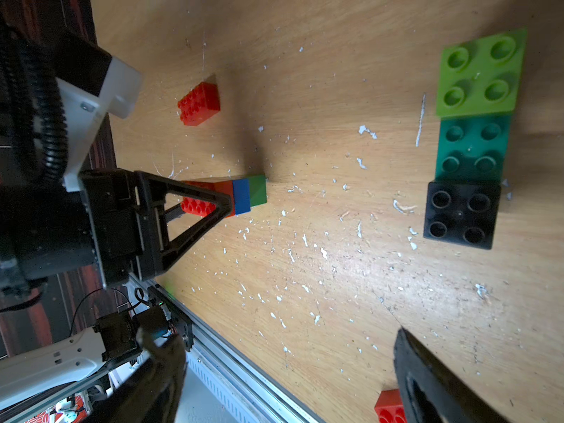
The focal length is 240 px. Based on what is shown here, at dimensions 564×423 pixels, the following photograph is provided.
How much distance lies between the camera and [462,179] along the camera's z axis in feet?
0.43

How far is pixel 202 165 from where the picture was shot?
35.1 centimetres

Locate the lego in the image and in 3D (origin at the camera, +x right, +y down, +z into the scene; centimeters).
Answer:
[480,72], at (9.3, -6.1, 11.0)

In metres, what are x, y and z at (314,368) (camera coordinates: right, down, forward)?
(0.037, 0.167, 0.272)

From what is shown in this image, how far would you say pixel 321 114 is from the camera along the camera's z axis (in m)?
0.21

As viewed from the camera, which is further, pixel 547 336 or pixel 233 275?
pixel 233 275

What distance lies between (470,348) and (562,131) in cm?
13.6

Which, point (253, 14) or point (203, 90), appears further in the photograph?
point (203, 90)

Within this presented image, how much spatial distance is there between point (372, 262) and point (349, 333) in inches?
3.06

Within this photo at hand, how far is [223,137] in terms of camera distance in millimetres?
308

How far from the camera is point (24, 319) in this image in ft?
2.02

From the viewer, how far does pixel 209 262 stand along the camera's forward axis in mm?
393

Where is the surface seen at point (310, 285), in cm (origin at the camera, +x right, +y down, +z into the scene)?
(3.1, 7.4, 25.3)

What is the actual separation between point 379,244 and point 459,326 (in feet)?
0.24

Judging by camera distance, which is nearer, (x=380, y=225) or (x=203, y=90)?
(x=380, y=225)

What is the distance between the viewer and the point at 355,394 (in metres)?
0.24

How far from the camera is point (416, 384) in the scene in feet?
0.26

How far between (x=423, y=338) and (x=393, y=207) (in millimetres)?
99
